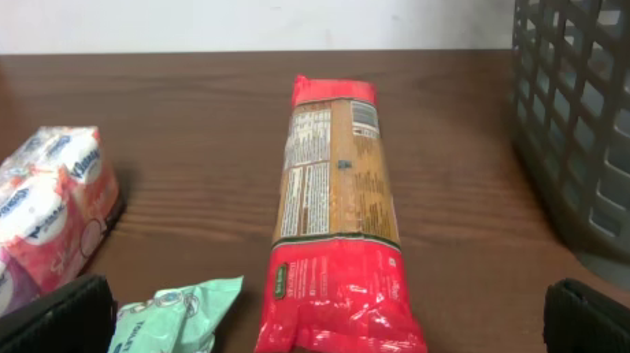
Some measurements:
Does the mint packet at (x=165, y=330) sit on the left-hand side of the gripper in this picture?
1) No
2) Yes
=> 2)
How far forward until the jaws are level with the mint packet at (x=165, y=330)?
1) 2.2 inches
2) 1.5 inches
3) 3.3 inches
=> 3)
How much does the wrist need to advance for the fingertips to be even with the red pasta package at (x=338, y=314)?
1) 8.6 inches
2) 2.1 inches
3) 17.6 inches
4) 4.2 inches
=> 4)
How far across, left or right, is the red pasta package at (x=338, y=314) from the jaws?
=> 0.3 inches right
Using the camera on the wrist, should the hand be nudged up or down to point right at the red pasta package at (x=338, y=314)?
1) up
2) down
=> 2)
